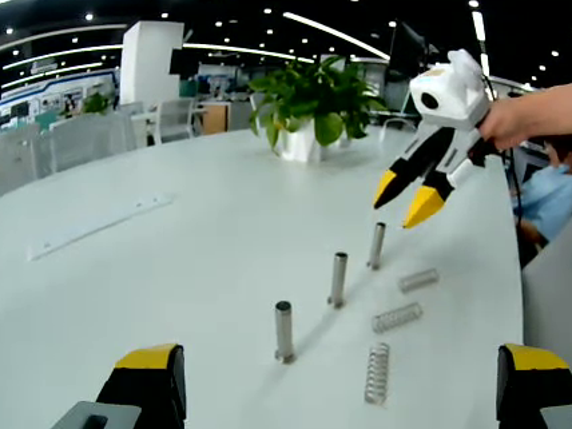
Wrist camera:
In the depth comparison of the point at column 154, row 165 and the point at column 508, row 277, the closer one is the point at column 508, row 277.
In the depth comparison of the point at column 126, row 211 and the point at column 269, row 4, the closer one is the point at column 126, row 211.
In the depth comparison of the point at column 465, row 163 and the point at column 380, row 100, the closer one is the point at column 465, row 163.
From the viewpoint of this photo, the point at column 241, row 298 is 11 inches away.
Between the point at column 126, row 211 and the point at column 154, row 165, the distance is 13 inches.
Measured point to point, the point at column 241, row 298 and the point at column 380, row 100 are 26 inches apart.
